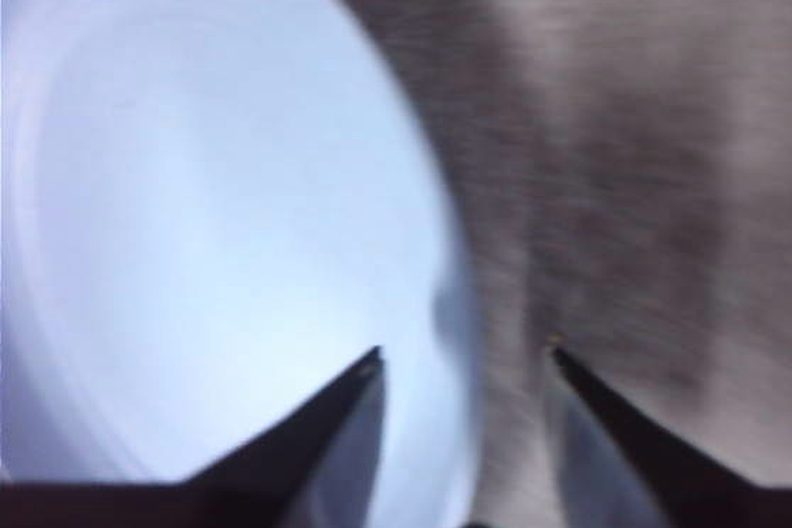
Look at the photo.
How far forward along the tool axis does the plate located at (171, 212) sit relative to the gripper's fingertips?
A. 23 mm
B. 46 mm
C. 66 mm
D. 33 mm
C

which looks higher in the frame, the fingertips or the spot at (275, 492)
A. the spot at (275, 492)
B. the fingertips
B

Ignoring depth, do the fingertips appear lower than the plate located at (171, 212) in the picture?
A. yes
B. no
A

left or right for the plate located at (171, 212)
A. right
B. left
B

